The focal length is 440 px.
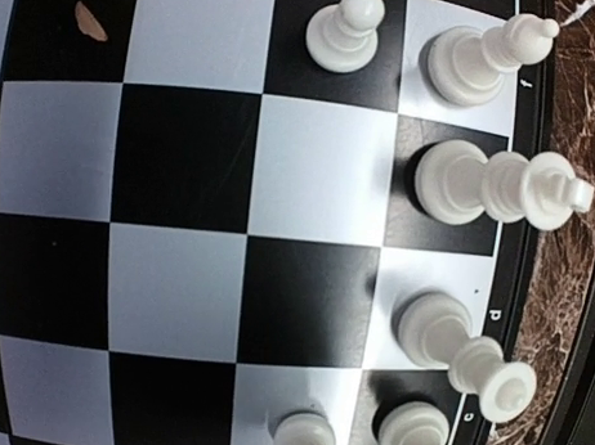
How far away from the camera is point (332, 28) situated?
88 millimetres

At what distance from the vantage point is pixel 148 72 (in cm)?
9.1

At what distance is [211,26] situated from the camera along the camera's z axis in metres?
0.09

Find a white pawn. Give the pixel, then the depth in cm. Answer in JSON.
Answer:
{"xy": [305, 431], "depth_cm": 9.8}

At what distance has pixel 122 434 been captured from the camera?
100 millimetres

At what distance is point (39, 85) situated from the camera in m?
0.09

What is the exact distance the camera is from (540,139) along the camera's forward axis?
0.10 meters

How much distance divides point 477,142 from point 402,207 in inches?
1.02

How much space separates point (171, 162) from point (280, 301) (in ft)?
0.13

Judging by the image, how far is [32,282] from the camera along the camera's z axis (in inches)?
3.65

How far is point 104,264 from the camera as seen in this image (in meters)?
0.10

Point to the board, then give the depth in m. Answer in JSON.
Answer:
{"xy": [191, 255], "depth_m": 0.097}

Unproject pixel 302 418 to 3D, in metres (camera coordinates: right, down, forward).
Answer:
(0.001, 0.048, 0.101)

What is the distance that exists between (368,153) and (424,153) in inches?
0.54

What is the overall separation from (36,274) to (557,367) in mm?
166

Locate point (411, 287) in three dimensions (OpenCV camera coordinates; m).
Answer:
(0.028, 0.016, 0.104)
